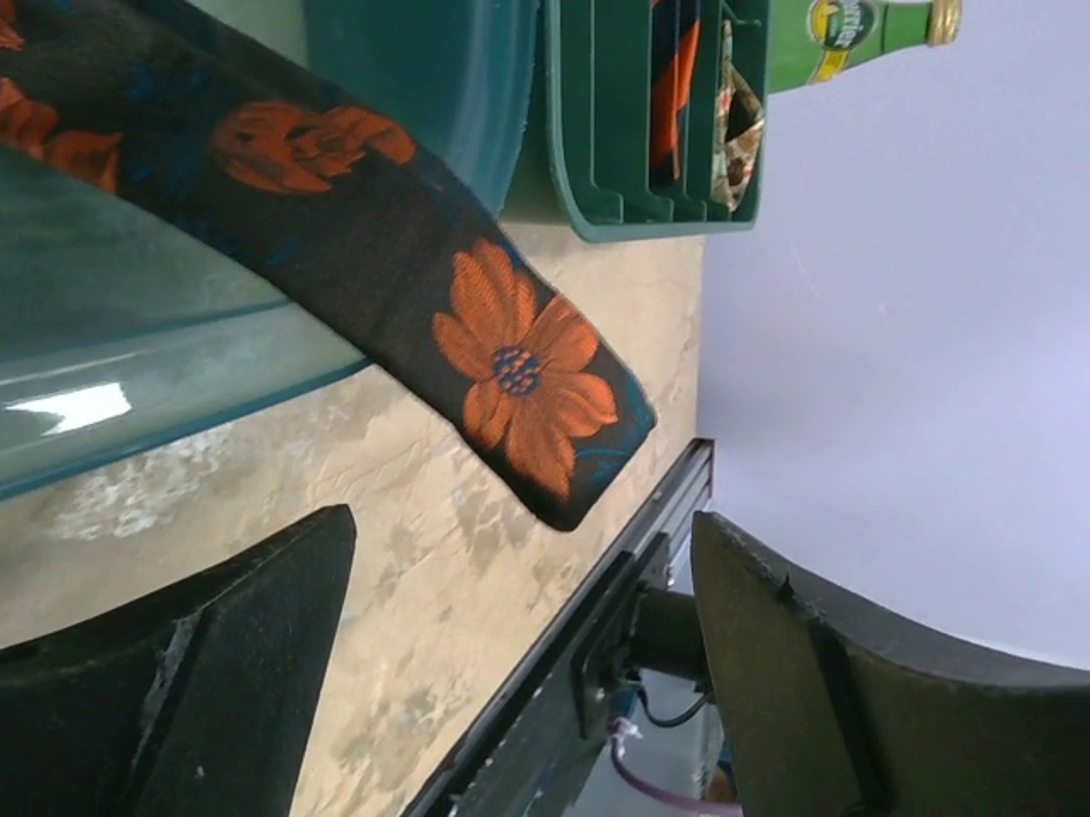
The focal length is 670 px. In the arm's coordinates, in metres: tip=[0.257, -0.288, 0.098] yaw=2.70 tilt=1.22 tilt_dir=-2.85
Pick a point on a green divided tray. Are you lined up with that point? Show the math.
Green divided tray: at (581, 123)
Spot straight below the gripper: (239, 475)
Offset right in the image: about 0.082 m
Offset up in the image: about 0.106 m
Image right, in the arm's axes = (cos(yaw), sin(yaw)) = (cos(2.70), sin(2.70)) = (-0.904, 0.427)
Image up, in the arm's axes = (-sin(yaw), cos(yaw)) = (-0.427, -0.904)
Move = offset right * image right + offset up * image up = 0.082 * (-0.904, 0.427) + 0.106 * (-0.427, -0.904) = (-0.119, -0.061) m
Target = tip + move = (0.257, -0.288) + (-0.119, -0.061) = (0.138, -0.349) m
Length of the move = sqrt((-0.119)^2 + (-0.061)^2) = 0.134 m
Lined up (within 0.02 m)? 0.134 >= 0.02, so no
